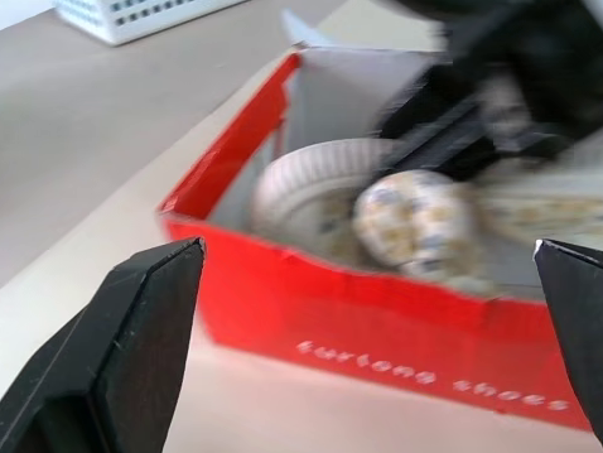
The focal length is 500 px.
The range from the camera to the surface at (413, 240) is 0.178m.
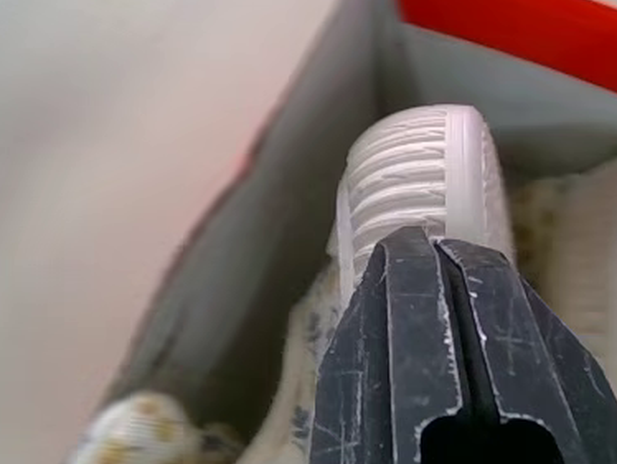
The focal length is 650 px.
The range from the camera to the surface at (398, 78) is 0.160m.
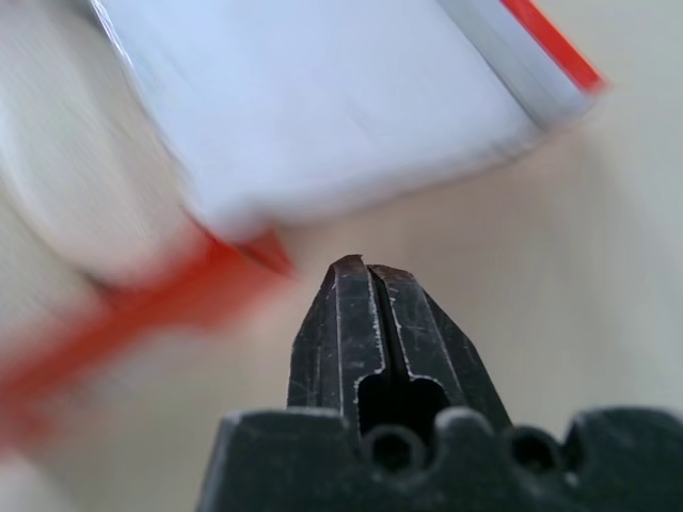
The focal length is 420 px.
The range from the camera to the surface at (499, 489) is 0.050m.
